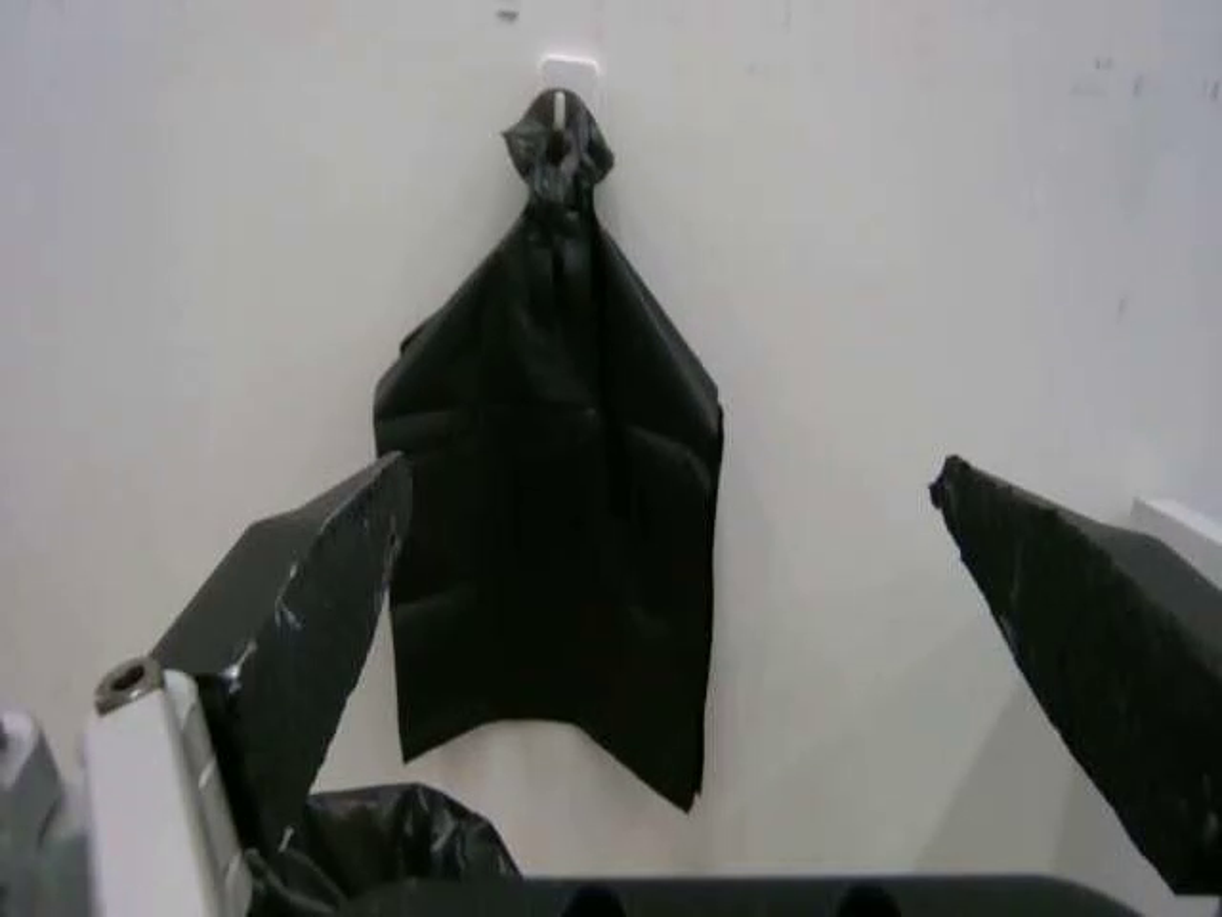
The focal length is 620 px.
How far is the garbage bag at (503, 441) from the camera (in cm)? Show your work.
True size ≈ 26.9 cm
Endpoints: (376, 434), (719, 455)
Size in pixels = √((719 − 376)² + (455 − 434)²) = 344 px
Depth = focal length × true size ÷ size in pixels = 620 × 26.9 ÷ 344 = 48.5 cm
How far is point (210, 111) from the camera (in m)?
0.53
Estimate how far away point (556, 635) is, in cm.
57.7
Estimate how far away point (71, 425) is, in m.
0.59
